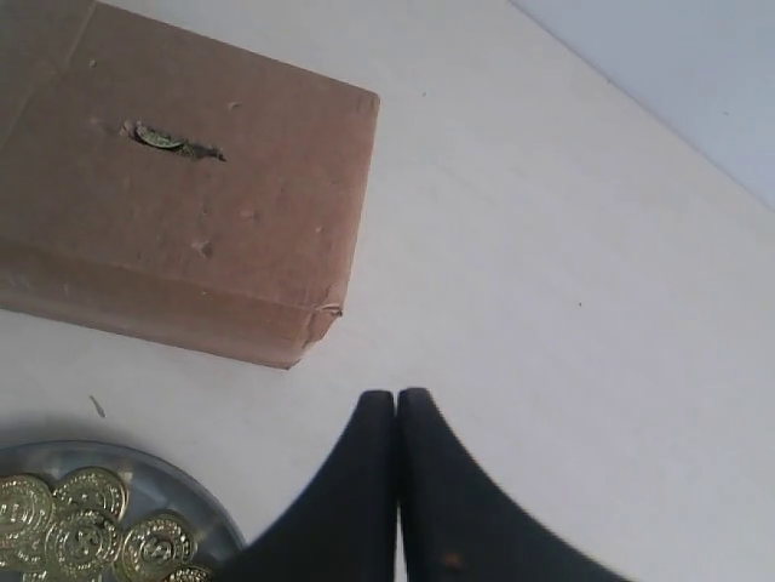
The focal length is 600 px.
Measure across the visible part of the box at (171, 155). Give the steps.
Real span ≈ 16.1 cm
Endpoints: (133, 335), (197, 36)
Span in pixels = √((197 - 133)² + (335 - 36)²) = 306 px
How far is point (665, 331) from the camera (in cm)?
46.3
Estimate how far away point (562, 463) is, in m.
0.39
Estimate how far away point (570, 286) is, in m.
0.45
